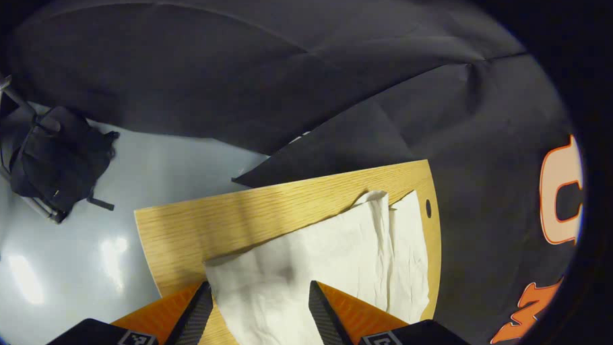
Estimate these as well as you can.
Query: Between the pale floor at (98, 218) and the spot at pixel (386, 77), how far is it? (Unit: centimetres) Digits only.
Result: 103.3
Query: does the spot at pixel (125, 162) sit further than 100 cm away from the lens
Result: no
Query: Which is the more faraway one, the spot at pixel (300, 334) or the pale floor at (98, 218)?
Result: pale floor at (98, 218)
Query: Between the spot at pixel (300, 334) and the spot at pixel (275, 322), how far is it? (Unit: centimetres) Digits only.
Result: 4.1
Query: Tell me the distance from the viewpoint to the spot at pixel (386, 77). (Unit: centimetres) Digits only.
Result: 48.2
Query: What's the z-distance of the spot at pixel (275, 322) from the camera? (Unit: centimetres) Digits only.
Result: 14.1
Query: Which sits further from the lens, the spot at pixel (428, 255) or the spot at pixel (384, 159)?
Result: spot at pixel (384, 159)
